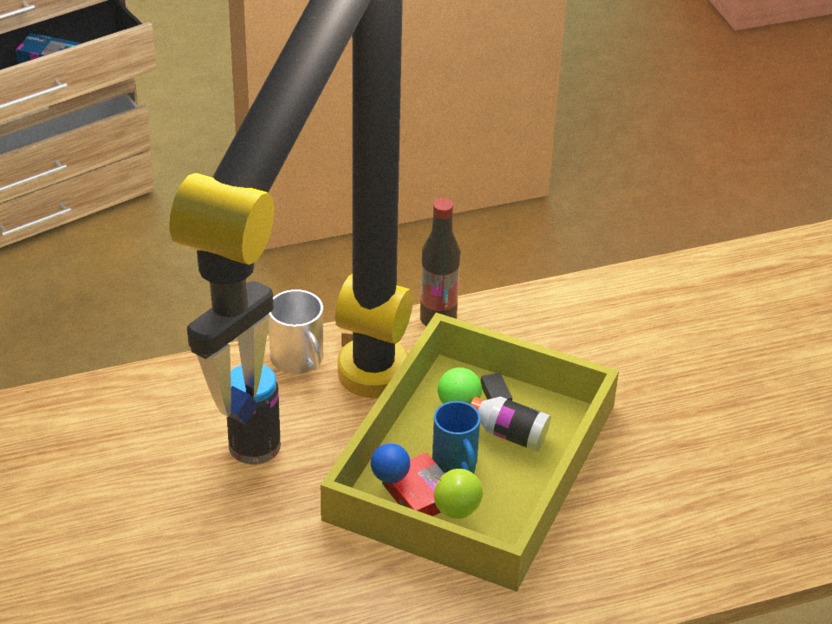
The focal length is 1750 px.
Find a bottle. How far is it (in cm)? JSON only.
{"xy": [513, 421], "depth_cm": 256.3}
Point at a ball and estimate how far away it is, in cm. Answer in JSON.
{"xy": [459, 386], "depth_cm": 260.5}
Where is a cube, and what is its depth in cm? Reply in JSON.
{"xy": [242, 406], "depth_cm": 215.6}
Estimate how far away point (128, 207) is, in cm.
409.4
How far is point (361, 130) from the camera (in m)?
2.365
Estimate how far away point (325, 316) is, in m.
3.826
